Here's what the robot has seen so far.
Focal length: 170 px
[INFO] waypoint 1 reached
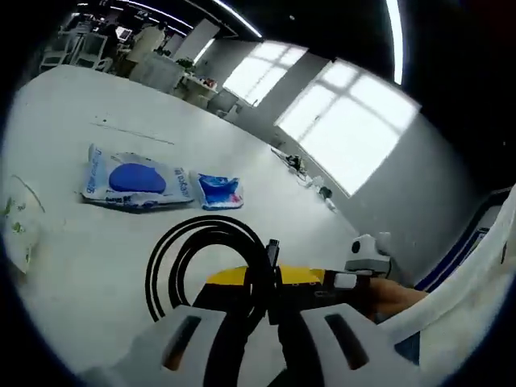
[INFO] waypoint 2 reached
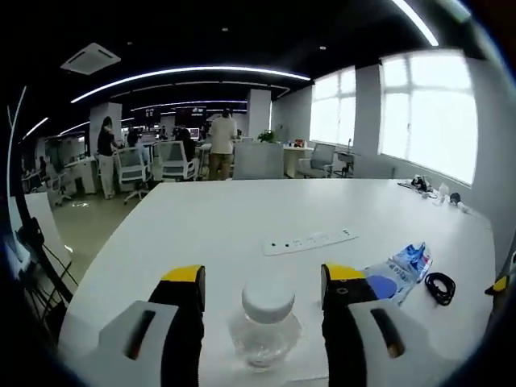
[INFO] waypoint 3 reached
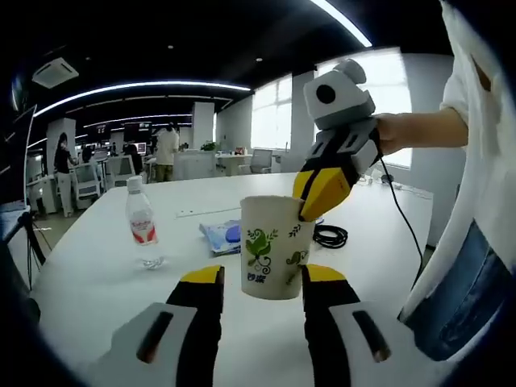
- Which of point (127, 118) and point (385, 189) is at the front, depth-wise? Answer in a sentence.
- Comparing point (127, 118) and point (385, 189), the smaller distance from the camera belongs to point (385, 189).
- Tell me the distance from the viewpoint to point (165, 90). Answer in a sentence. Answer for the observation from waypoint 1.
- The camera is separated from point (165, 90) by 1.128 m.
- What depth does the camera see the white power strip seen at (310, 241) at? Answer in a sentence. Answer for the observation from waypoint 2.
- The camera is separated from the white power strip seen at (310, 241) by 0.423 m.
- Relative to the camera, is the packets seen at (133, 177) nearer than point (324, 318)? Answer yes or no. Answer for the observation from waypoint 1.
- no
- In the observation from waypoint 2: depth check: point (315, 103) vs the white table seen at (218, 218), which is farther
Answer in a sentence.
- Ranking point (315, 103) and the white table seen at (218, 218) by depth, the farther comes out as point (315, 103).
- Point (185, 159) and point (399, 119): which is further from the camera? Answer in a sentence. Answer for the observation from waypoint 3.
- Between point (185, 159) and point (399, 119), the greater distance from the camera belongs to point (185, 159).
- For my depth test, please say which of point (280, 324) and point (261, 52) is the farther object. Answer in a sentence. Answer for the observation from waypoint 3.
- Given point (280, 324) and point (261, 52), the farther one from the lens is point (261, 52).
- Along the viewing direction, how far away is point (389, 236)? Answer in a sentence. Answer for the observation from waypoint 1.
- The distance from the camera to point (389, 236) is 0.227 m.
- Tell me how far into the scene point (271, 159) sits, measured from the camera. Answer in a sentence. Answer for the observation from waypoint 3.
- By my estimate, point (271, 159) is 3.296 m from the camera.
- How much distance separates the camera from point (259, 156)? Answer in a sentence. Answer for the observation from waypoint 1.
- From the lens, point (259, 156) is about 1.009 m away.
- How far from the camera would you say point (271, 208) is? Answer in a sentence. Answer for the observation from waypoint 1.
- By my estimate, point (271, 208) is 0.553 m from the camera.
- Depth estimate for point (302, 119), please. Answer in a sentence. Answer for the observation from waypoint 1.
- The z-distance from the camera to point (302, 119) is 2.558 m.
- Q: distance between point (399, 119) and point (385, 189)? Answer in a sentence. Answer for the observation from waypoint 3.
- The straight-line distance between point (399, 119) and point (385, 189) is 1.130 m.
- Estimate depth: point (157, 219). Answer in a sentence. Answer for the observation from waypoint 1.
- The picture puts point (157, 219) at a depth of 0.228 m.
